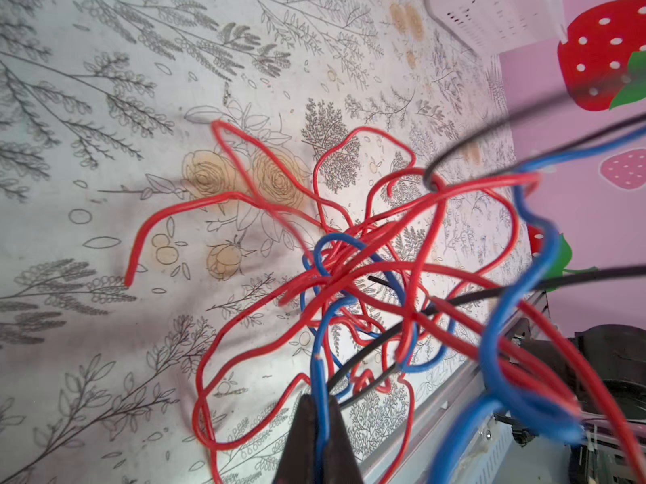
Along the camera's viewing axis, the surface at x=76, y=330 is 9.6 cm out.
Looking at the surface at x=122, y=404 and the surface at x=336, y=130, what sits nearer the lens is the surface at x=122, y=404.
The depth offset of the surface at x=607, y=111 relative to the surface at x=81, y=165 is 41.5 cm.
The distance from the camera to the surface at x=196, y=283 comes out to 12.5 cm.
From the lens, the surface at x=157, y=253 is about 11.6 cm away.
